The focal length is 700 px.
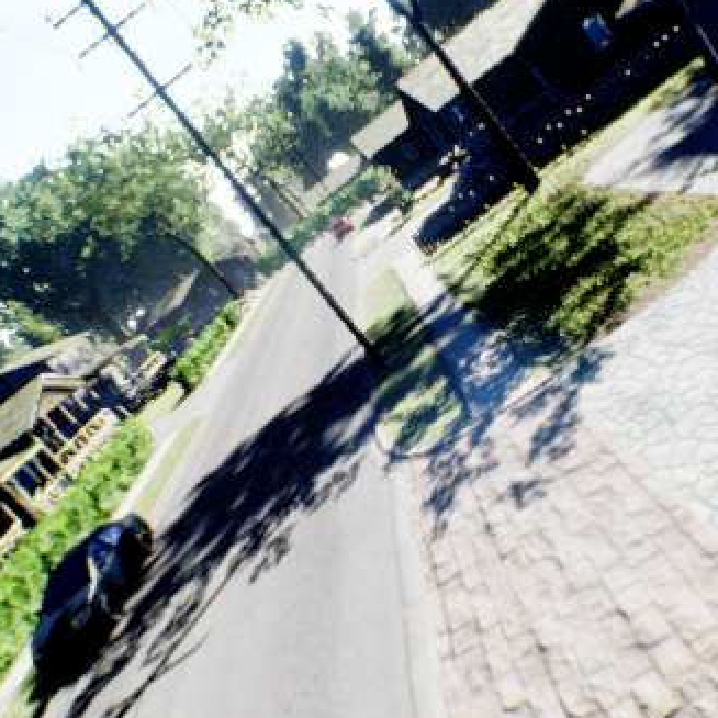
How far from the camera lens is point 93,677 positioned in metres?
15.3

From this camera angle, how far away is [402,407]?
15.7 meters

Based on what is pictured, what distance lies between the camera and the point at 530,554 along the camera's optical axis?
840 centimetres

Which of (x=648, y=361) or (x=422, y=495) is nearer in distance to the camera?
(x=648, y=361)

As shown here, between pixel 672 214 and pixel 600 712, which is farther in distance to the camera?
pixel 672 214

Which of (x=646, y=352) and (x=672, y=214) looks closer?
(x=646, y=352)

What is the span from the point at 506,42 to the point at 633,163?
48.3 feet

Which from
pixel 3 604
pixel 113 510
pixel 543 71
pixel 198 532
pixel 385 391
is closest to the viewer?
pixel 385 391

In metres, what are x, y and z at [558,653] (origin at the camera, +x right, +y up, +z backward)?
(1.95, -2.84, -6.86)

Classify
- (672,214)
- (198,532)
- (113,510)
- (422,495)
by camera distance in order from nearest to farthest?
(422,495) → (672,214) → (198,532) → (113,510)

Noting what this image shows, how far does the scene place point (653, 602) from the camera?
659 centimetres

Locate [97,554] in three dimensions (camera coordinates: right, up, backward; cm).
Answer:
(-644, -481, -1821)

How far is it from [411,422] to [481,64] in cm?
2283

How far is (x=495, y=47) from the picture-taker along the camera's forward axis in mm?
31705

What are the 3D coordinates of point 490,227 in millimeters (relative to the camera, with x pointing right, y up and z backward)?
(4962, 4958, -25728)

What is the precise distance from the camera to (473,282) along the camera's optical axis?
2090 cm

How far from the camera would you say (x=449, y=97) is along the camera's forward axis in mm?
31068

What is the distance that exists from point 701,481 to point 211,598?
10131 mm

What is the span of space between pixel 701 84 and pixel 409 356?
1373cm

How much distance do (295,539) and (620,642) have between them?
27.3 feet

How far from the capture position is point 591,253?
15648 mm

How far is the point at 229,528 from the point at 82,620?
367 cm

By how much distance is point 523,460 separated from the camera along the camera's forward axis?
10303mm
